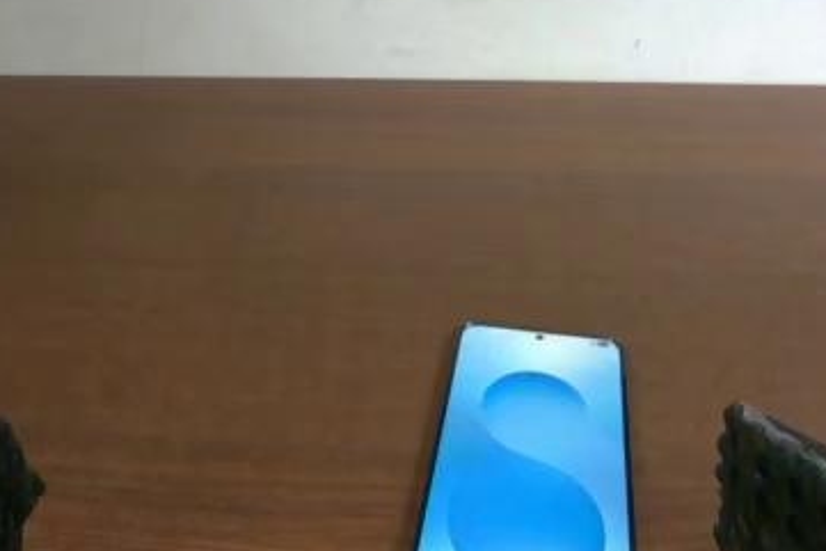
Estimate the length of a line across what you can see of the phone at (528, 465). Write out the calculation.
Actual span ~ 7.3 cm
Edge pixels: (433, 465), (628, 465)
Apparent span = 628 - 433 = 195 px
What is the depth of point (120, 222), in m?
0.44
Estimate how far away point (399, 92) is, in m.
0.59
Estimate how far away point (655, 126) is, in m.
0.53
